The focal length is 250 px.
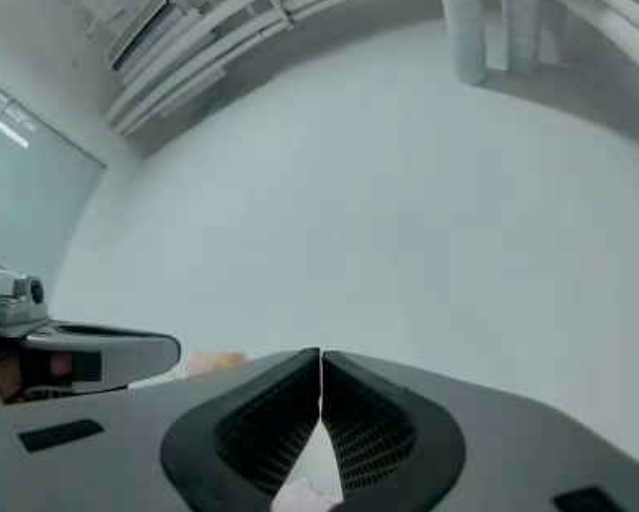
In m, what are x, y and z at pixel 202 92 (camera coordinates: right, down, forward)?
(-0.994, -1.350, 1.679)

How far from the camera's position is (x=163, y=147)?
1760mm

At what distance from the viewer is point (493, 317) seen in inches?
17.80

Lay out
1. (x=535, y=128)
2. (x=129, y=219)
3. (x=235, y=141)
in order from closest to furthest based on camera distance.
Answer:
(x=535, y=128) < (x=235, y=141) < (x=129, y=219)

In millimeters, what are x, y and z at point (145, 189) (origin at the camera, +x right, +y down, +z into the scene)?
(-1294, -460, 1566)

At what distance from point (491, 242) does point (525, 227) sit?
0.303 ft

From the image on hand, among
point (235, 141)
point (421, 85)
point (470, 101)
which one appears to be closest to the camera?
point (470, 101)

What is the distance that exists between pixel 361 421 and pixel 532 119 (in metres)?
0.88

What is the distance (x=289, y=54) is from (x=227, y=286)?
160.8 centimetres

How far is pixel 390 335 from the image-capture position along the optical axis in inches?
21.25

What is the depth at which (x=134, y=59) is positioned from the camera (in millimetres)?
1240

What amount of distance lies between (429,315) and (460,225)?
22.8cm

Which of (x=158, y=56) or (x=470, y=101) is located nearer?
(x=470, y=101)

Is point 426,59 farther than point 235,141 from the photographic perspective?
No

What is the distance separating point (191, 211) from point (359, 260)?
0.90 metres

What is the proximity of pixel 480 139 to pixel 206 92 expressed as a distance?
205.8 centimetres

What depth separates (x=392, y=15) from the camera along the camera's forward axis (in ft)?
3.44

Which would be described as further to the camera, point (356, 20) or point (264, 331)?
point (356, 20)

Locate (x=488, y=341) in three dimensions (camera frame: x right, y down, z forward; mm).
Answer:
(343, 184, 442)

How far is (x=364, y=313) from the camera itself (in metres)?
0.58

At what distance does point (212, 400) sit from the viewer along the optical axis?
0.07 metres

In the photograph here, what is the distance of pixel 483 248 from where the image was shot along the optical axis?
50.4 cm

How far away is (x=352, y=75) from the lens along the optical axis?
3.137ft
